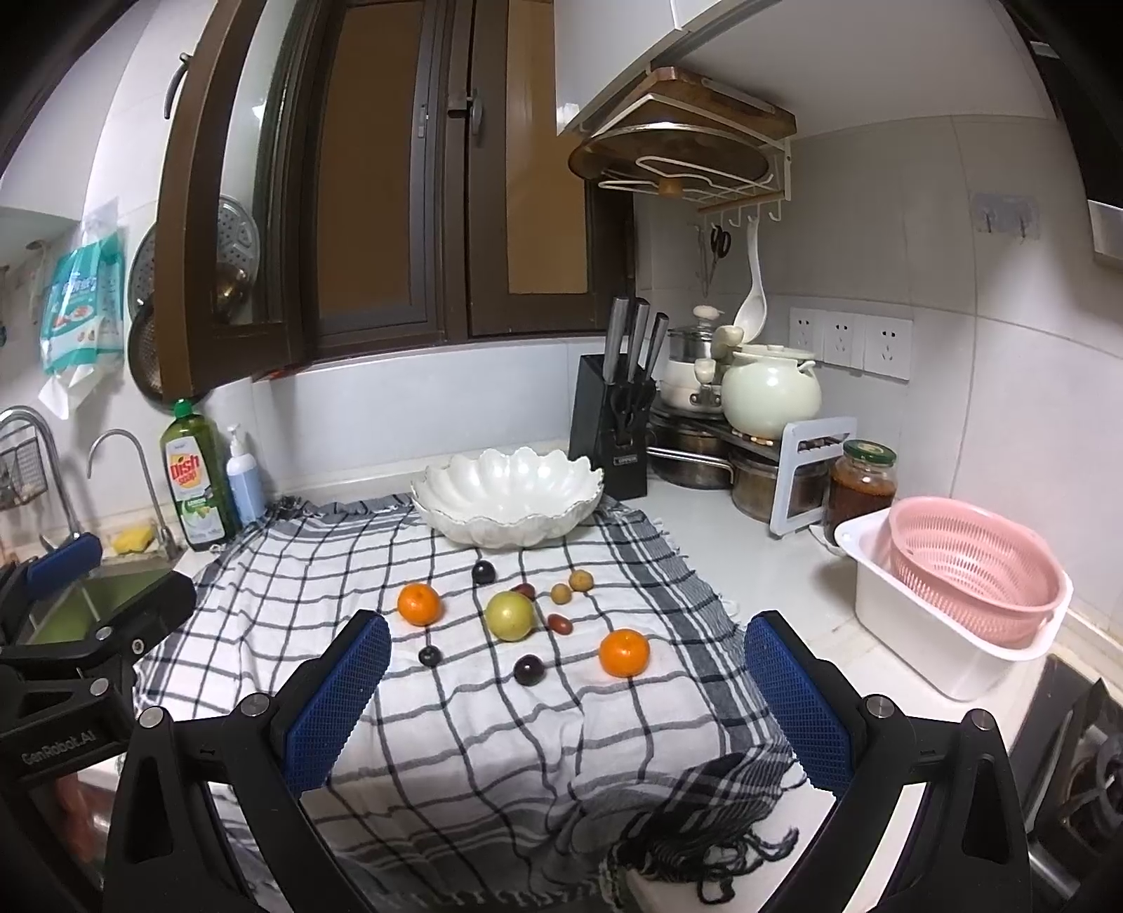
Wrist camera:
Q1. Output the position of the green apple relative to the camera: x, y, z in centimetres, axes x right, y down, z forward.
A1. -5.5, 12.1, 38.8

